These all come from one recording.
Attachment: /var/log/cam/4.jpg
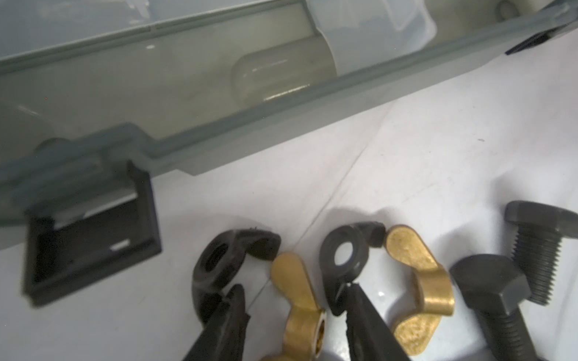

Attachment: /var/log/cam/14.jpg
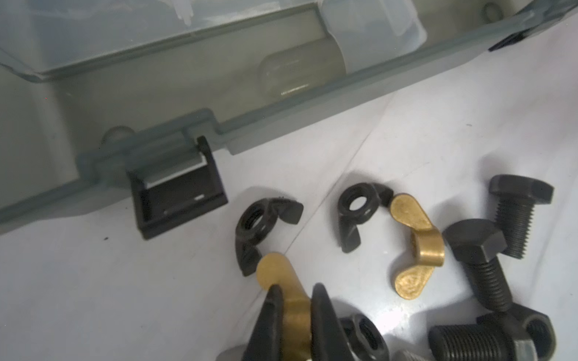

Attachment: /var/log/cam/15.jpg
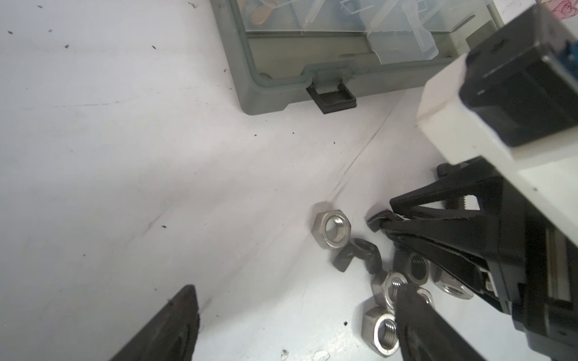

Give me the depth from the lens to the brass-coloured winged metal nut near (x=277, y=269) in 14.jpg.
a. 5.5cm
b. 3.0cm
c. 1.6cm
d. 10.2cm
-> d
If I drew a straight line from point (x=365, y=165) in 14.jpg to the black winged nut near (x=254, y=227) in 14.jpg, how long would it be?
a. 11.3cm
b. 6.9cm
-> b
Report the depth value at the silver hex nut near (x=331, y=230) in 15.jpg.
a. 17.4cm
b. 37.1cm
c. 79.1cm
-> a
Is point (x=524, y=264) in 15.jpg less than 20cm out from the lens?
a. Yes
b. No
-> a
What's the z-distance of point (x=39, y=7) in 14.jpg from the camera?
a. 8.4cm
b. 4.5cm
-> a
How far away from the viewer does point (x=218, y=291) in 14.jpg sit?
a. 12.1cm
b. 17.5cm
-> a
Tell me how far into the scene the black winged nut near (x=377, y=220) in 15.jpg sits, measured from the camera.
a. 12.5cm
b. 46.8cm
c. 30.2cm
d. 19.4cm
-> d
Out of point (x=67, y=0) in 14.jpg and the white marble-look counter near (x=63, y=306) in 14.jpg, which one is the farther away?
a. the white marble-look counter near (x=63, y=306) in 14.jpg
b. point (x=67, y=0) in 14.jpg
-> a
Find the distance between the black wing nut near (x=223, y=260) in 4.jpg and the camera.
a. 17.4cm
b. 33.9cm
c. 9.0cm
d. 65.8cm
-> c
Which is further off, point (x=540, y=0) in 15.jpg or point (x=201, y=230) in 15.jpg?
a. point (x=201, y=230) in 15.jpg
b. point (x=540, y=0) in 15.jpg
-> b
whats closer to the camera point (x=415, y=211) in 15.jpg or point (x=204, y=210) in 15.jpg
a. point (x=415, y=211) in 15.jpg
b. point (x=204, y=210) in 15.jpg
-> b
